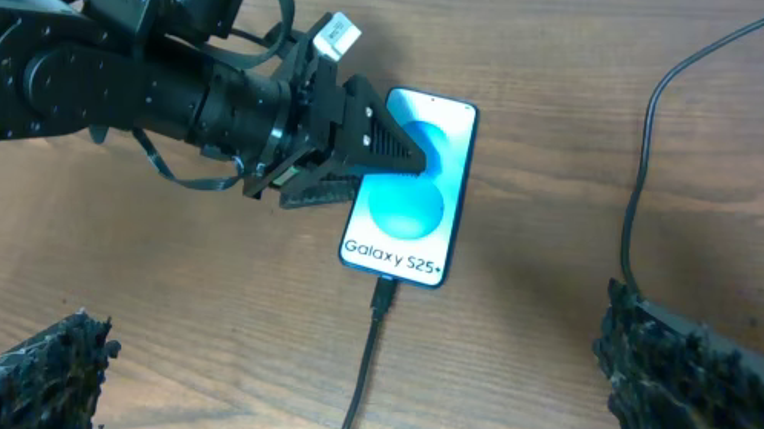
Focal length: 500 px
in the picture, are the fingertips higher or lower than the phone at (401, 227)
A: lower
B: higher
A
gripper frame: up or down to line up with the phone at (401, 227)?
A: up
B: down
B
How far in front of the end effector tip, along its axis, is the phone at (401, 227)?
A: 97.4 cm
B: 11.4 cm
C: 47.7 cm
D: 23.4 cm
D
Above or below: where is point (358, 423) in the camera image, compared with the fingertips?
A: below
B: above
A
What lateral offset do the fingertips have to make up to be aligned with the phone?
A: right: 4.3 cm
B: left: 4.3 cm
A
